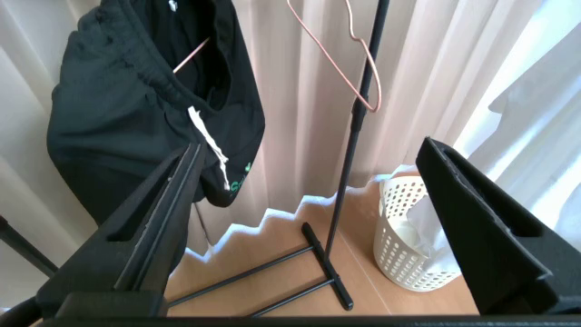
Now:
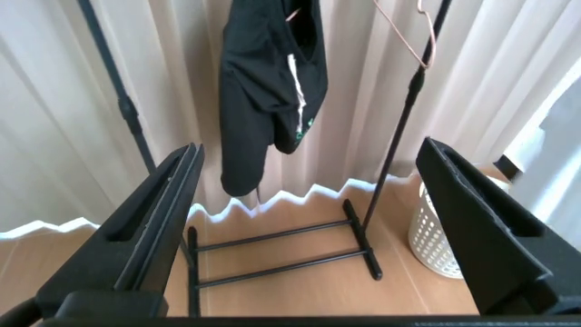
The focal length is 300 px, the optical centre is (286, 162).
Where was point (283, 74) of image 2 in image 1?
[183, 133]
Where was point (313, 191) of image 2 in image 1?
[267, 217]
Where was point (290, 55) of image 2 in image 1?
[191, 108]
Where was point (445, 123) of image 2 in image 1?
[395, 129]
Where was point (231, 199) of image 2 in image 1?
hidden
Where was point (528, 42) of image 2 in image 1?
[466, 38]
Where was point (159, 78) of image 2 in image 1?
[40, 134]
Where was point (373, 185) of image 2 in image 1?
[331, 200]
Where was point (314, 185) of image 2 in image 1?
[267, 210]
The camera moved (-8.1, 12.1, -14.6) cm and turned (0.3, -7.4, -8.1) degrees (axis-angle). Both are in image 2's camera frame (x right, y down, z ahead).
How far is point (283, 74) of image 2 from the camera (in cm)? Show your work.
Same point in image 1: (183, 133)
Lens distortion: small
With the camera's turn undone = (183, 133) rotated by (-0.3, 7.4, 8.1) degrees = (229, 124)
Parallax in x = 229 - 283 = -54 px
Pixels from centre = 229 - 286 = -57 px
Depth = (focal length · move right - pixels from centre · move ahead) / parallax = (300 · (-8.1) - (-57) · (-14.6)) / (-54) = (-2430 - 832.2) / (-54) = -3262.2 / (-54) = 60.4 cm
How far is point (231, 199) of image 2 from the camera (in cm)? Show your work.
Same point in image 1: hidden, so can't triangulate
Depth ≈ 152.6 cm
